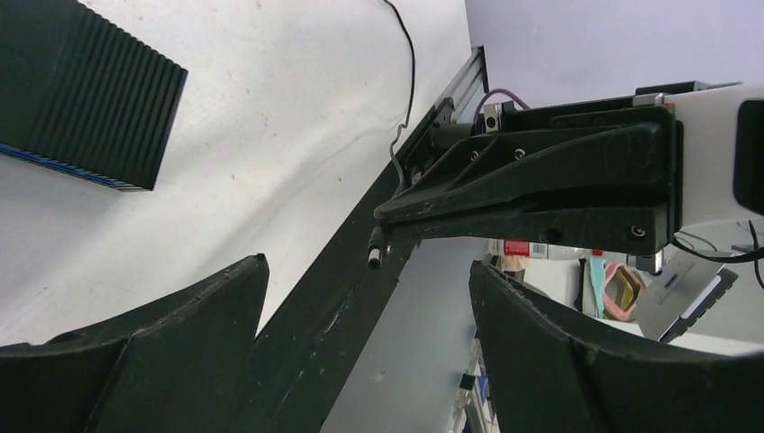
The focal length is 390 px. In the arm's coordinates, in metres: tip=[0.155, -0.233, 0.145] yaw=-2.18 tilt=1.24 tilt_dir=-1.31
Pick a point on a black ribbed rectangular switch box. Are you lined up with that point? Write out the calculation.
Black ribbed rectangular switch box: at (91, 87)
Going straight down, the gripper lands at: (152, 241)
Gap right in the image ≈ -0.040 m
Gap up in the image ≈ 0.071 m
Image right, in the arm's axes = (cos(yaw), sin(yaw)) = (cos(-2.18), sin(-2.18)) = (-0.572, -0.820)
Image up, in the arm's axes = (-sin(yaw), cos(yaw)) = (0.820, -0.572)
Move = gap right · image right + gap up · image up = -0.040 · (-0.572, -0.820) + 0.071 · (0.820, -0.572) = (0.081, -0.008) m
New position = tip + move = (0.155, -0.233) + (0.081, -0.008) = (0.236, -0.241) m
Length of the move = √(0.081² + (-0.008)²) = 0.081 m
Lined up (within 0.02 m)? 0.081 ≥ 0.02, so no
